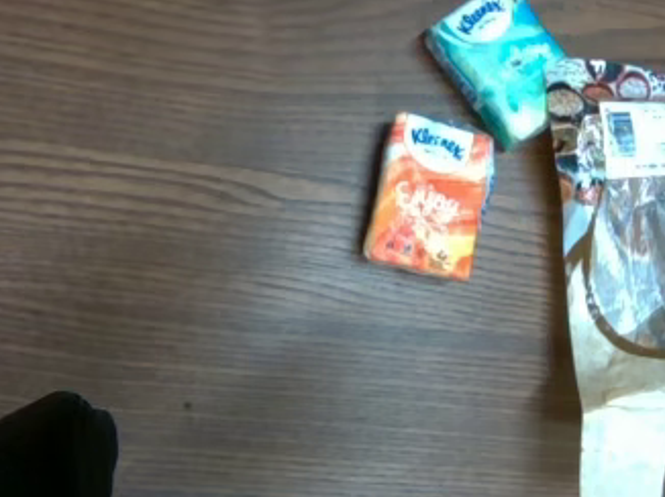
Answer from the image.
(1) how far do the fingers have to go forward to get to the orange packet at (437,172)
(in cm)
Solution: 22.3 cm more.
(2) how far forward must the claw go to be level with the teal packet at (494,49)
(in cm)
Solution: About 26.7 cm, forward only.
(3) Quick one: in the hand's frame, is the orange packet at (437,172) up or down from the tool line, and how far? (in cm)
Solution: Move 5.5 cm down.
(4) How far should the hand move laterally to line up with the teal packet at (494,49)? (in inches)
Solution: 1.5 in right, more or less.
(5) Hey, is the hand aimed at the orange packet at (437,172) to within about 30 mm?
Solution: No
